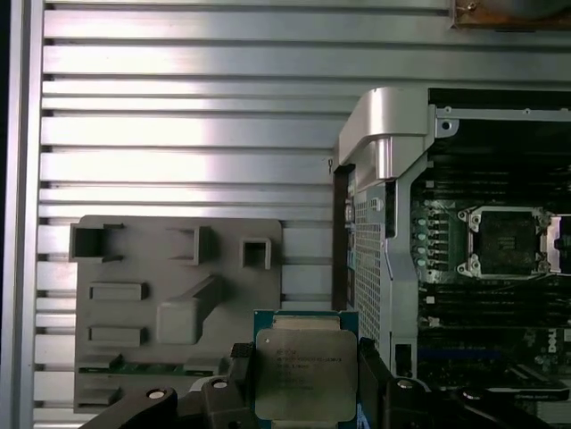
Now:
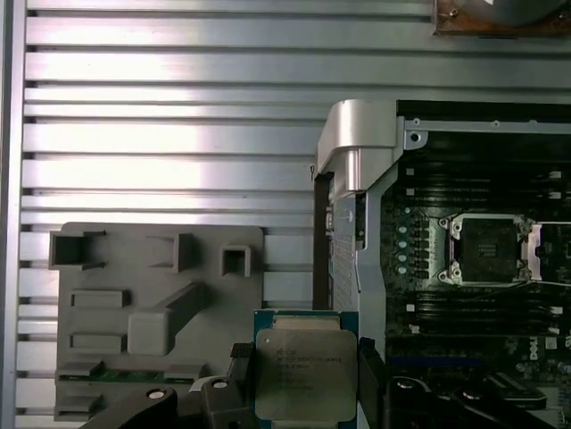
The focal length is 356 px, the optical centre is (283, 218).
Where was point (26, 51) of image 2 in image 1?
[44, 44]
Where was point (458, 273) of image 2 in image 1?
[477, 265]
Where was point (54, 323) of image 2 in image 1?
[72, 316]
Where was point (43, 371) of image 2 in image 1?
[60, 364]
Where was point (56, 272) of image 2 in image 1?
[74, 265]
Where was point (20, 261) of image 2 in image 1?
[38, 254]
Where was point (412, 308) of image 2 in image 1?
[432, 300]
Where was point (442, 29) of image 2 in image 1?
[460, 23]
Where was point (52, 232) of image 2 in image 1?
[72, 224]
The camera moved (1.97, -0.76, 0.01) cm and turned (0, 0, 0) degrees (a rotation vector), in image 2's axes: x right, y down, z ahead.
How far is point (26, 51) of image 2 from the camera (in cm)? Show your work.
Same point in image 1: (44, 44)
Lens distortion: small
With the camera's turn undone = (44, 44) rotated by (0, 0, 0) degrees = (44, 44)
Parallax in x = 44 - 26 = 18 px
Pixels from centre = 44 - 283 = -239 px
Depth = (focal length × move right - pixels from centre × move ahead) / parallax = (356 × 1.97 - (-239) × 0.01) / 18 = (701.32 - (-2.39)) / 18 = 703.71 / 18 = 39.1 cm
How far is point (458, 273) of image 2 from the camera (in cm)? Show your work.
Same point in image 1: (477, 265)
Lens distortion: small
With the camera's turn undone = (477, 265) rotated by (0, 0, 0) degrees = (477, 265)
Parallax in x = 477 - 458 = 19 px
Pixels from centre = 477 - 283 = 194 px
Depth = (focal length × move right - pixels from centre × move ahead) / parallax = (356 × 1.97 - 194 × 0.01) / 19 = (701.32 - 1.94) / 19 = 699.38 / 19 = 36.8 cm
